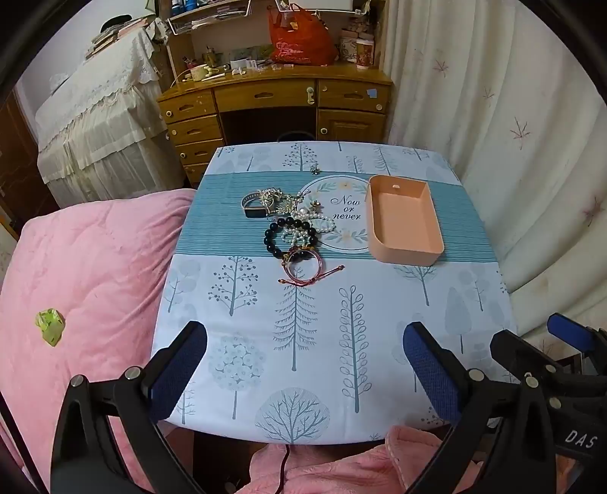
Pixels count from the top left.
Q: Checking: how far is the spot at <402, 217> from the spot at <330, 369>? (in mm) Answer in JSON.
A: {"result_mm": 313}
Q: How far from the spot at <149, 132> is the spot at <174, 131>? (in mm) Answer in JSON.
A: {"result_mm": 163}
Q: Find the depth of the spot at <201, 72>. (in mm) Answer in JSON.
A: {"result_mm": 838}
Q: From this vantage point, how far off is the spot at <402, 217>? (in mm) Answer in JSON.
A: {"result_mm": 429}
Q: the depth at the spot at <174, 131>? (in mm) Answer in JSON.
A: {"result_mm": 1023}
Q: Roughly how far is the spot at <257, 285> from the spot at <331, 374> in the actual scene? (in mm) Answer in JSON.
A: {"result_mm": 178}
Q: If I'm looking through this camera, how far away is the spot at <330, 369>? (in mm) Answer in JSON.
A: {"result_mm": 297}
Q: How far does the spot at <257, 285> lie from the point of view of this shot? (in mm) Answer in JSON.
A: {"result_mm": 367}
